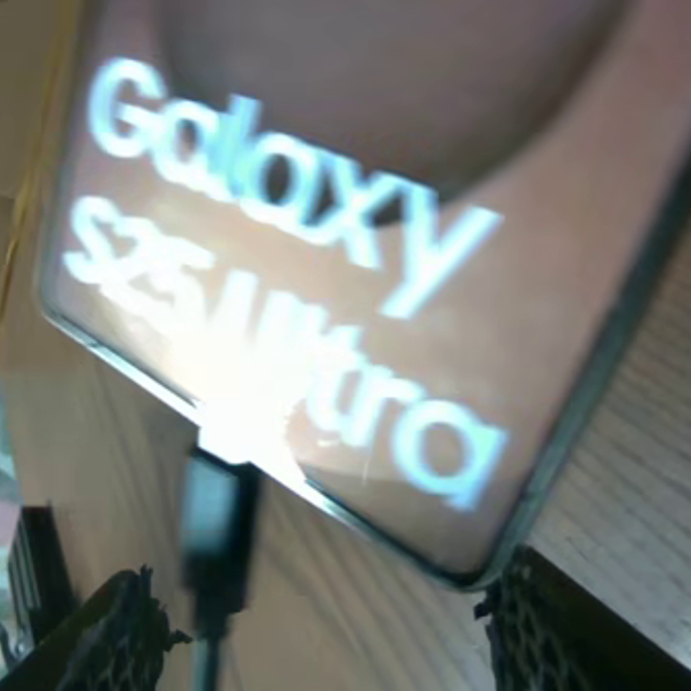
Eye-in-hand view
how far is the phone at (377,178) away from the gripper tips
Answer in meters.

roughly 0.061 m

